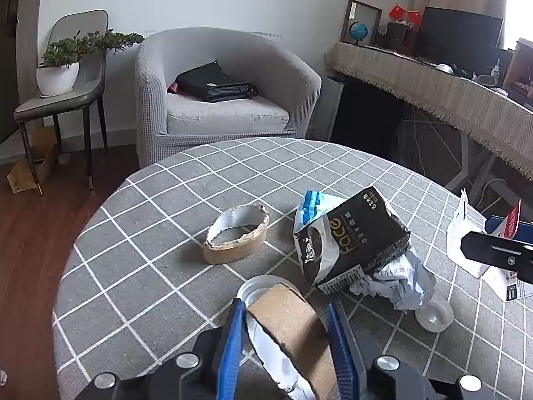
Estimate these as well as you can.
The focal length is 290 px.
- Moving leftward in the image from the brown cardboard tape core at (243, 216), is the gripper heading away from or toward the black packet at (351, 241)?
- Away from
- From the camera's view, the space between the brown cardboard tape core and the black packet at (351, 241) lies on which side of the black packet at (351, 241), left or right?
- Left
